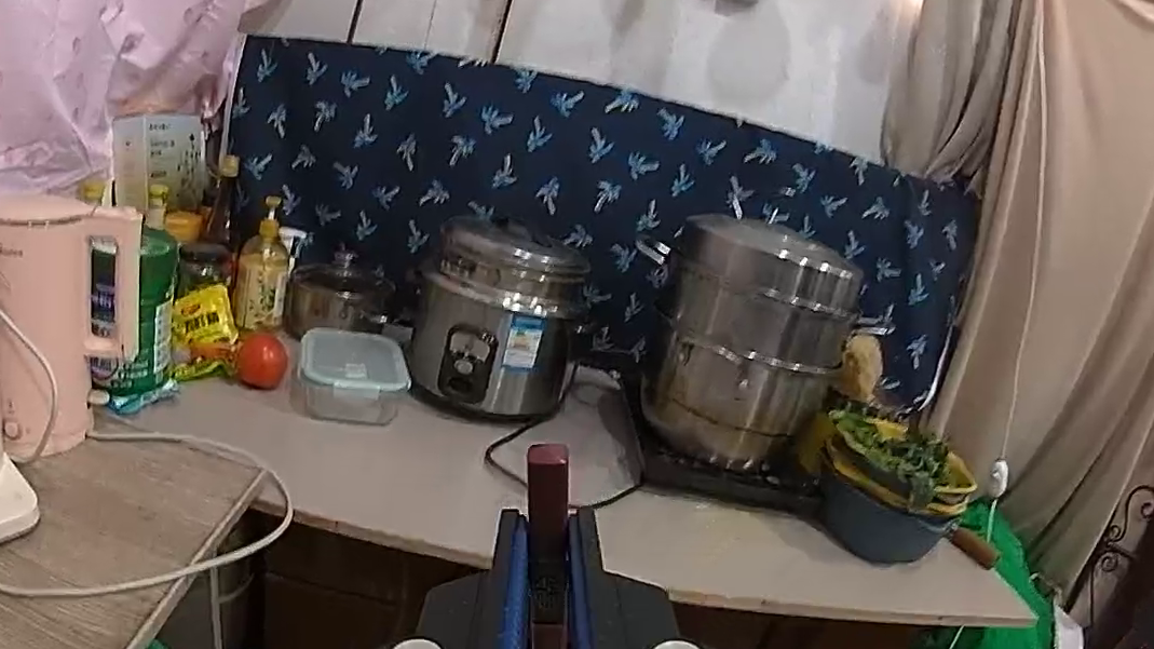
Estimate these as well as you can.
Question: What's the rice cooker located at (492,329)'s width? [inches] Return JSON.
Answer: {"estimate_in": 9.3}

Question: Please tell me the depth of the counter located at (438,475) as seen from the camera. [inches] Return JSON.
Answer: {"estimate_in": 31.1}

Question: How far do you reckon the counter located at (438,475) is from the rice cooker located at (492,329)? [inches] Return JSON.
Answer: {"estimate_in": 8.7}

